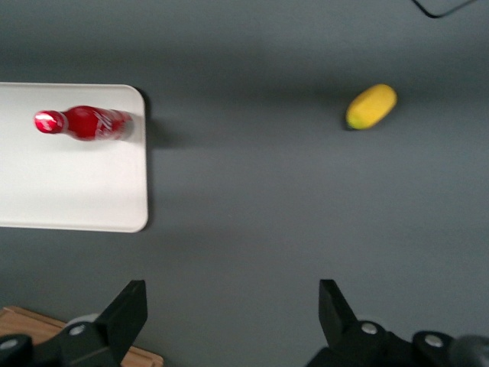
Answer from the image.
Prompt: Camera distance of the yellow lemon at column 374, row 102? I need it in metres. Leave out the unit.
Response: 0.458

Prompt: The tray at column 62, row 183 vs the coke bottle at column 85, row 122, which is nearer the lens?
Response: coke bottle

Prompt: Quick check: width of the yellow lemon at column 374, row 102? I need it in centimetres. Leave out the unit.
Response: 5.3

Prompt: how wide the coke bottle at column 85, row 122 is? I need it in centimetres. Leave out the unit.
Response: 4.8

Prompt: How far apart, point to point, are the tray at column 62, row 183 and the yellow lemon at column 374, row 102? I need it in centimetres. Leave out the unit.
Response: 57.0

